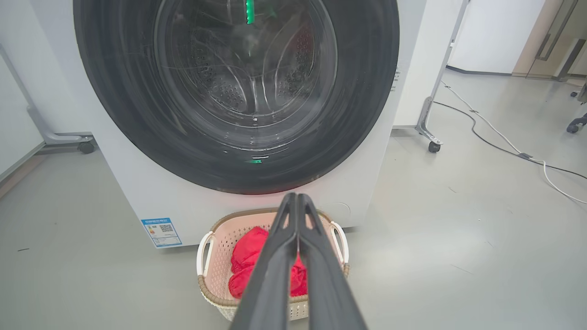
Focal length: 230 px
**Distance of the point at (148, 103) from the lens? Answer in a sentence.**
From the viewpoint of this photo, the point at (148, 103) is 349 millimeters away.

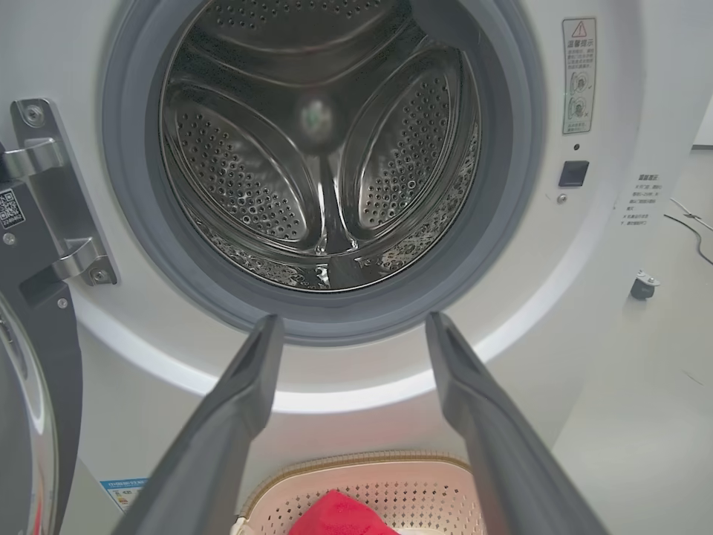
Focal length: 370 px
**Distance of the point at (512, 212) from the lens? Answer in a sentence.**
From the viewpoint of this photo, the point at (512, 212) is 296 millimeters away.

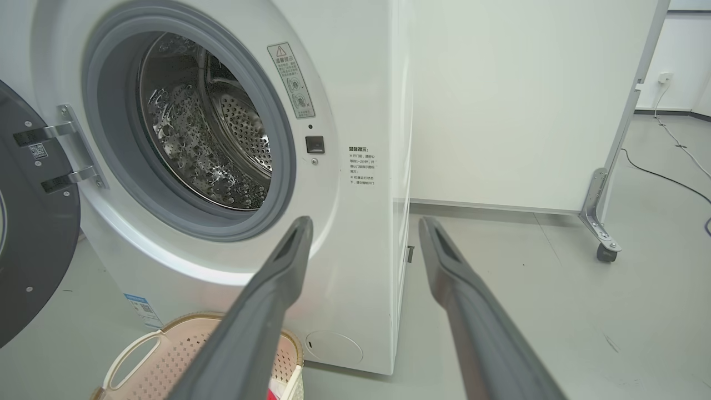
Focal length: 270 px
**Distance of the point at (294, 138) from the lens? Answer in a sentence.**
From the viewpoint of this photo, the point at (294, 138) is 317 millimeters away.

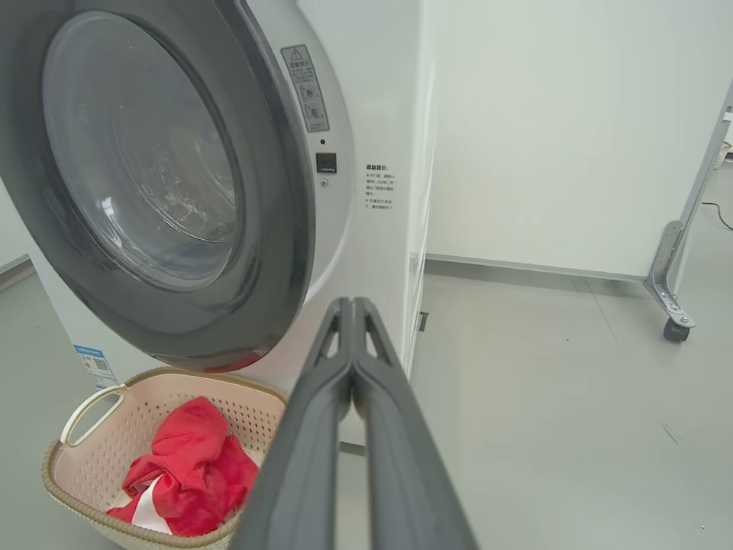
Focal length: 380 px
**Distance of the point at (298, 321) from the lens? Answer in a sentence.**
From the viewpoint of this photo, the point at (298, 321) is 467 millimeters away.

